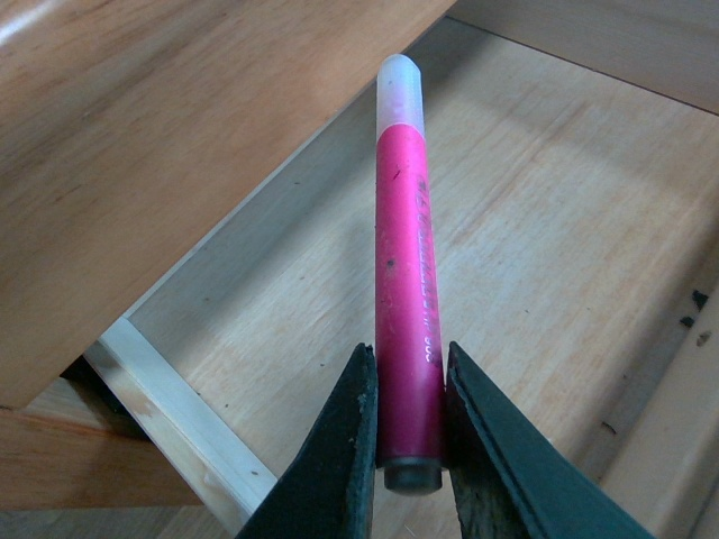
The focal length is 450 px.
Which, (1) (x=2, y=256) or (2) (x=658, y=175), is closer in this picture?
(1) (x=2, y=256)

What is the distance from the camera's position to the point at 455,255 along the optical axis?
27.6 centimetres

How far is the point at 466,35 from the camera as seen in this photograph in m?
0.37

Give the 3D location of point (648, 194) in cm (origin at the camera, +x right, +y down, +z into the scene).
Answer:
(17.5, -4.9, 26.9)

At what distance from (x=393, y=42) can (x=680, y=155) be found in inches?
8.05

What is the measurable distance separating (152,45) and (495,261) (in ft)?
0.71

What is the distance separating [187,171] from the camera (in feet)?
0.47

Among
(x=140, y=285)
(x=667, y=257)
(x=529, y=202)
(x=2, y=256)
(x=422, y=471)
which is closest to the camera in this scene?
(x=422, y=471)

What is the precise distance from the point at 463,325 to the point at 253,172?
0.14m

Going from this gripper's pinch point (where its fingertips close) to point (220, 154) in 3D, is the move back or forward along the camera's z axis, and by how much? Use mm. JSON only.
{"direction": "forward", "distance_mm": 50}

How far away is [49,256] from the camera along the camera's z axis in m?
0.12

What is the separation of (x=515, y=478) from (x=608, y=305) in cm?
21.3

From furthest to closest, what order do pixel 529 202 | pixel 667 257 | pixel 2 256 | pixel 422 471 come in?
pixel 529 202, pixel 667 257, pixel 2 256, pixel 422 471

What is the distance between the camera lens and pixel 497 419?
74mm

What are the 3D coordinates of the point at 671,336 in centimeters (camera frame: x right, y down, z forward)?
(16.1, 3.1, 22.9)

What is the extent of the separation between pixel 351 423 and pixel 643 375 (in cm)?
20.9

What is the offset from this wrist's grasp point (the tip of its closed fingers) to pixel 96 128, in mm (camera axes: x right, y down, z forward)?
(-73, -53, 4)

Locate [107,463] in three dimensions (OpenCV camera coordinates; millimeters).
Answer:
(-108, 81, 191)

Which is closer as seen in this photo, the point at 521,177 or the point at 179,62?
the point at 179,62

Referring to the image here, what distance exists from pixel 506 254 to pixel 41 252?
0.23 meters

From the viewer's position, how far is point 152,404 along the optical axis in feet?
0.60

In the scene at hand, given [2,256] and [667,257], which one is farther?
[667,257]

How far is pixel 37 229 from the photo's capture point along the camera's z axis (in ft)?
0.38

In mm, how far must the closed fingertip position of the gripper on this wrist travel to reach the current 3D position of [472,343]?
154

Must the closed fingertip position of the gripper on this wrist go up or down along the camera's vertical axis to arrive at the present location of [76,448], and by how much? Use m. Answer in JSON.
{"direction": "down", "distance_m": 0.048}

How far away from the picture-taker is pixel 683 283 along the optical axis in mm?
240

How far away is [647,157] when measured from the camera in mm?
280
